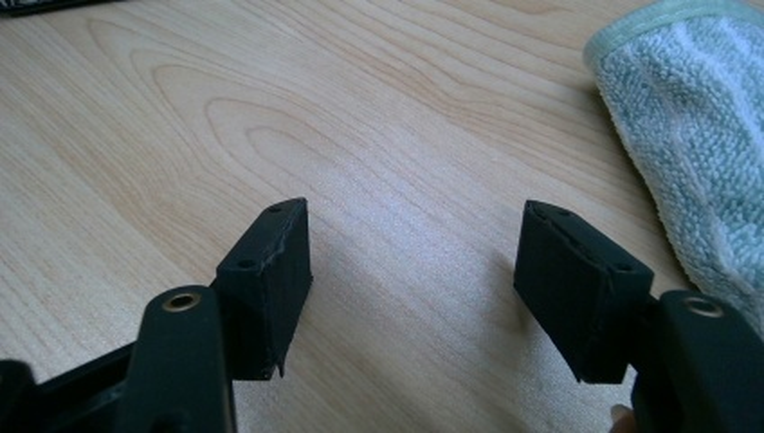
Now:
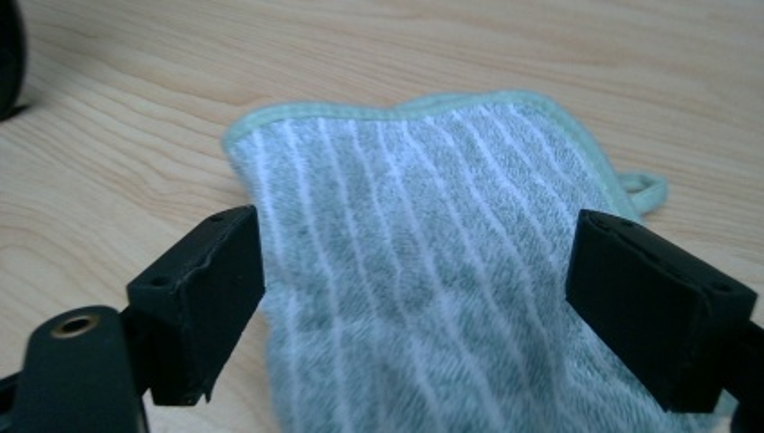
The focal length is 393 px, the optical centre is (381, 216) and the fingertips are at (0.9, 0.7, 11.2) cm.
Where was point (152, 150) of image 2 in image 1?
[430, 46]
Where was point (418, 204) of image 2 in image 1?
out of view
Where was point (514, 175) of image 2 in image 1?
out of view
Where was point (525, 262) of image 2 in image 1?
out of view
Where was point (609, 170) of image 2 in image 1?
out of view
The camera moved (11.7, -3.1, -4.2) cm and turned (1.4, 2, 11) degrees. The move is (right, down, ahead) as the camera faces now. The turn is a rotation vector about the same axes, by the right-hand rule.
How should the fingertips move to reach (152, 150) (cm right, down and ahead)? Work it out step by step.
In image 1: (430, 46)
Lens distortion: small
With the camera's turn undone = (430, 46) rotated by (-1.4, -2, -11) degrees = (384, 53)
Parallax in x = 384 - 152 = 232 px
Pixels from centre = 384 - 381 = 3 px
Depth = (focal length * move right - pixels from centre * move ahead) / parallax = (393 * 11.7 - 3 * (-4.2)) / 232 = (4598.1 - (-12.6)) / 232 = 4610.7 / 232 = 19.9 cm
Right of the camera = (x - centre x) * depth / focal length = (152 - 381) * 19.9 / 393 = -11.6 cm
Down from the camera = (y - centre y) * depth / focal length = (150 - 216) * 19.9 / 393 = -3.3 cm
From the fingertips = (right, down, depth) - fingertips = (-11.6, -3.3, 19.9) - (0.9, 0.7, 11.2) = (-12.5, -4.0, 8.7) cm
Would the fingertips close on that exact spot? no
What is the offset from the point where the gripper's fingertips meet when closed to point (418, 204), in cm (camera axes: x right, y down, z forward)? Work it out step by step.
In image 1: out of view, so can't triangulate
Depth by eye ≈ 13.6 cm
Right of the camera = (x - centre x) * depth / focal length = (418 - 381) * 13.6 / 393 = 1.3 cm
Down from the camera = (y - centre y) * depth / focal length = (204 - 216) * 13.6 / 393 = -0.4 cm
From the fingertips = (right, down, depth) - fingertips = (1.3, -0.4, 13.6) - (0.9, 0.7, 11.2) = (0.4, -1.1, 2.4) cm
Would the fingertips close on that exact spot? no
